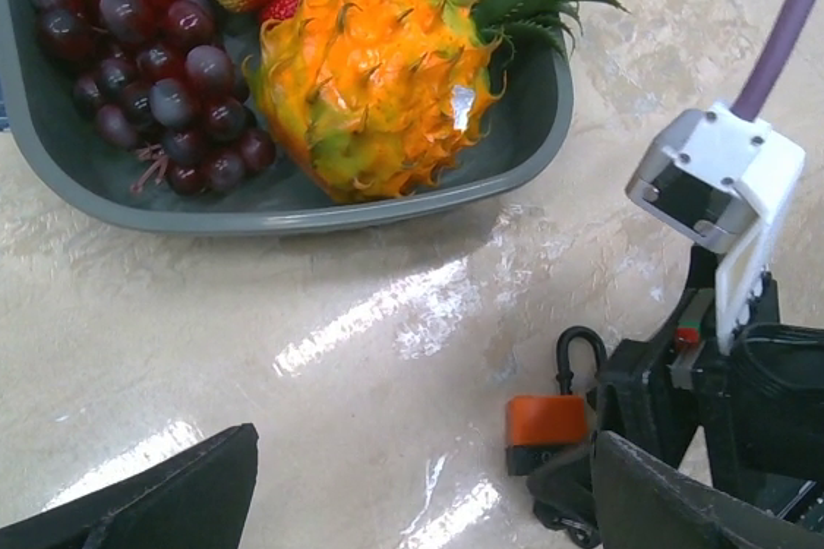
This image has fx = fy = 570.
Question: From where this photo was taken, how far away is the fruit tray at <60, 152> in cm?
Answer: 24.1cm

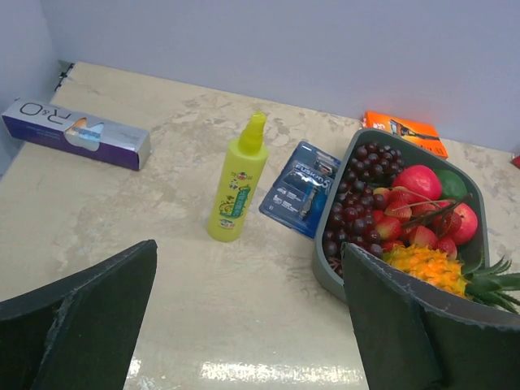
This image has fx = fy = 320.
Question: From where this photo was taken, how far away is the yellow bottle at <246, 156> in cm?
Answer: 32.2cm

